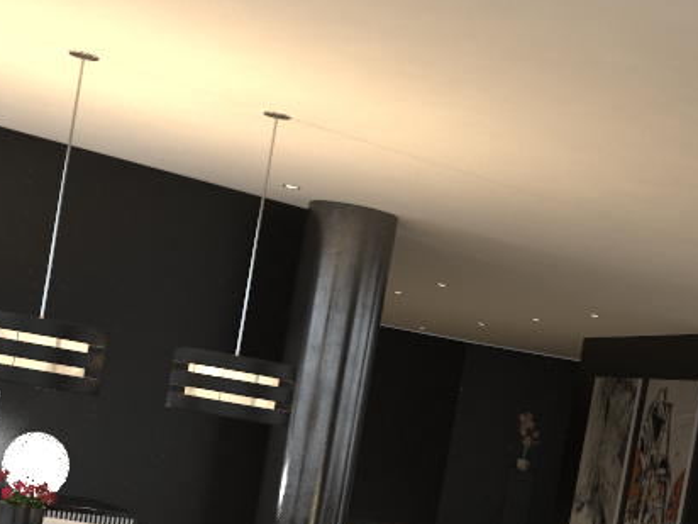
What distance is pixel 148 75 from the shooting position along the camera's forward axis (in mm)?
6343

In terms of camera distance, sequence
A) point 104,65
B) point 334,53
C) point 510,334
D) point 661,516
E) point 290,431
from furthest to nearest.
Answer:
point 510,334 > point 661,516 > point 290,431 > point 104,65 > point 334,53

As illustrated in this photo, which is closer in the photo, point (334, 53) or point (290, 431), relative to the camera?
point (334, 53)

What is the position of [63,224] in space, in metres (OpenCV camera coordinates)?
(-1.61, -0.20, 8.69)

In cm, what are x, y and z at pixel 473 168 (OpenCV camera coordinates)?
(58, -43, 708)

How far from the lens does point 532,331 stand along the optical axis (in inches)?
648

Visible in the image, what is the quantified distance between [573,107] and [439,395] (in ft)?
49.1

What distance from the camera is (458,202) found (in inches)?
323

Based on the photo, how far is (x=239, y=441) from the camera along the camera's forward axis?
9323mm

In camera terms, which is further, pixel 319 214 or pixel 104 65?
pixel 319 214

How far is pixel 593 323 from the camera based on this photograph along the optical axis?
1404 cm

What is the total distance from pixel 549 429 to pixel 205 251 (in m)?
11.8

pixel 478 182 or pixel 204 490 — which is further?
pixel 204 490

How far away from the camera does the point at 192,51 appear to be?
5.75m

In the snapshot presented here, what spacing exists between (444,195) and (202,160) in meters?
1.36

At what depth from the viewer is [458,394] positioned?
20.3m

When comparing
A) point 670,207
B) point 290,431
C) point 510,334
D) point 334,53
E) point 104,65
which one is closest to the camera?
point 334,53

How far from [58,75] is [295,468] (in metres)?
3.08

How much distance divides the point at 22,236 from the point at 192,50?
3165 millimetres

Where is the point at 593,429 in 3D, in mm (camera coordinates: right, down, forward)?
(2491, 1692, 15061)

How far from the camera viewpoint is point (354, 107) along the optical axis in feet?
20.3

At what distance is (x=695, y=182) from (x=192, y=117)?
2.33 meters

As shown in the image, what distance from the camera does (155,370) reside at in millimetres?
9005
